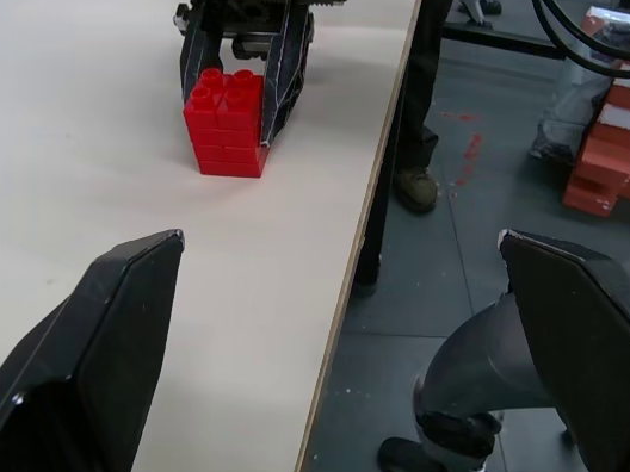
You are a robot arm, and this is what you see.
camera range to the surface at (573, 181) (centimetres):
113.4
the red cube @ (226, 120) z-depth (centimetres):
20.3
the surface at (544, 351) z distance from camera (centimetres):
8.8
the surface at (621, 122) depth value (centimetres):
106.9
estimated 3D distance, the surface at (544, 351) to the red cube @ (226, 120) (centimetres):
15.8
the surface at (230, 414) depth value (centimetres):
15.0
3D dist the surface at (222, 422) to the surface at (573, 181) (centimetres):
119.6
